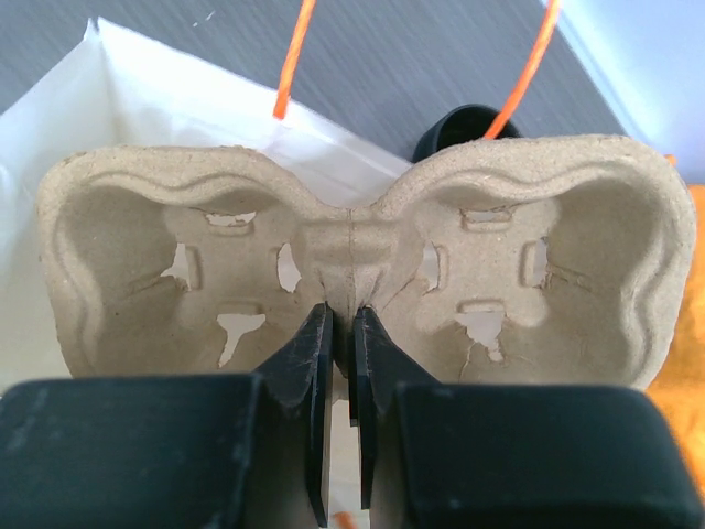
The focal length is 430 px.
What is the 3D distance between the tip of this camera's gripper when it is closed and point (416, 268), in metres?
0.033

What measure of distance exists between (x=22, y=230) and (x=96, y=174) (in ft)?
1.010

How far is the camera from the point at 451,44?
1.619 feet

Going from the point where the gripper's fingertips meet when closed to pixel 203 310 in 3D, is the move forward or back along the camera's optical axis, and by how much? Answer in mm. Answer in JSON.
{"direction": "forward", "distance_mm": 26}

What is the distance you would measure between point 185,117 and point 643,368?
40.3 centimetres

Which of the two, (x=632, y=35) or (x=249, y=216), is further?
(x=632, y=35)

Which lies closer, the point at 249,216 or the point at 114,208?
the point at 114,208

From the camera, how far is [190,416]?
1.28 inches

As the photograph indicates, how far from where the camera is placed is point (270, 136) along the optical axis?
1.391 ft

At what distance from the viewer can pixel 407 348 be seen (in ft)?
0.554

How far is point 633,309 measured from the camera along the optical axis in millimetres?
141

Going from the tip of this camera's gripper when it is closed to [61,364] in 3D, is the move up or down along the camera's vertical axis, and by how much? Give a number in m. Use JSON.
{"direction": "down", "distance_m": 0.066}

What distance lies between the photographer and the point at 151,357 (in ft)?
0.536

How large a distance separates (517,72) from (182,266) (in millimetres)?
493

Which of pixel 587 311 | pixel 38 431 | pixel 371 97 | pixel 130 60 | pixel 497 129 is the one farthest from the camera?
pixel 371 97

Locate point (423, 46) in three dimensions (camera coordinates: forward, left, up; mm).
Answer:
(483, -78, 244)

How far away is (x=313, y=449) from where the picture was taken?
73 millimetres

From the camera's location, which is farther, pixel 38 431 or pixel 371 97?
pixel 371 97

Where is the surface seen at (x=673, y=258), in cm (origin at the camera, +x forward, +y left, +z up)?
(13.2, -9.9, 0.2)

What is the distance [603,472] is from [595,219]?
0.444 ft

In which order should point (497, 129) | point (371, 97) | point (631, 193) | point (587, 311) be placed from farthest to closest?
point (371, 97)
point (497, 129)
point (587, 311)
point (631, 193)

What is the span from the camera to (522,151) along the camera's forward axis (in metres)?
0.123

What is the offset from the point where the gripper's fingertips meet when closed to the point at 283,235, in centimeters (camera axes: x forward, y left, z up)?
(0.8, 2.3, 2.8)

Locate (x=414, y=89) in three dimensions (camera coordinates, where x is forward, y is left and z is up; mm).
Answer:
(475, -67, 192)

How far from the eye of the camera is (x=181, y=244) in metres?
0.170

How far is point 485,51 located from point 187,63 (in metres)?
0.334

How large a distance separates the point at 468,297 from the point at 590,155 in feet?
0.225
